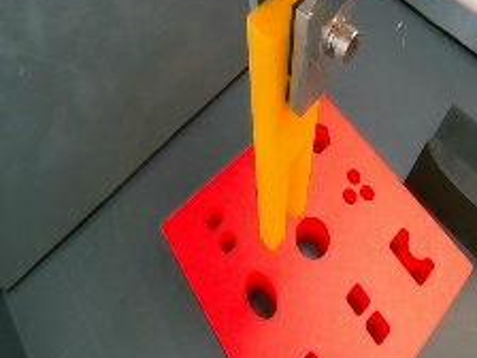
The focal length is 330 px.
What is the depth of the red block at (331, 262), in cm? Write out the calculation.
Physical size ≈ 22.9 cm
Opposite edges: (226, 354), (411, 194)
Size in pixels = √((411 − 226)² + (354 − 194)²) = 245 px
Distance from the camera = focal length × physical size / size in pixels = 330 × 22.9 / 245 = 30.8 cm
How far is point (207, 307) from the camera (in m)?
0.314
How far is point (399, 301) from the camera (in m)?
0.319
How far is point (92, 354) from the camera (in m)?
0.340
